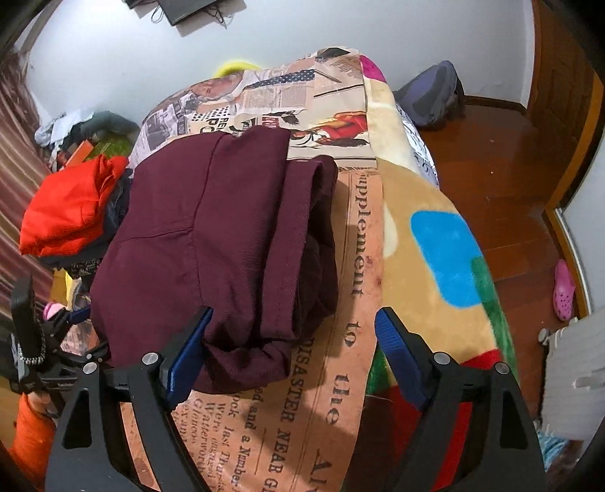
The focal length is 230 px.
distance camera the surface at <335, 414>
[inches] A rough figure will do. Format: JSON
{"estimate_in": 5}

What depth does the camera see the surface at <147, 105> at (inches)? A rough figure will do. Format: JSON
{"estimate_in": 45}

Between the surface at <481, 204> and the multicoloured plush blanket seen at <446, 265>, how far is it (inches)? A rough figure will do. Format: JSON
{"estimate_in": 33}

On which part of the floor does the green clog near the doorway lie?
The clog is pink, not green; it lies beside the doorway.

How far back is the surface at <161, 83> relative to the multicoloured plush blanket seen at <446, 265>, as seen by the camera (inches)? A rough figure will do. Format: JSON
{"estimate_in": 34}

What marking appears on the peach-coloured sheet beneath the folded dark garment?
The sheet is marked with printed text in the style of a newspaper.

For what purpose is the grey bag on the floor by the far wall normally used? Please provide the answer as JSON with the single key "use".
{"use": "carrying belongings"}

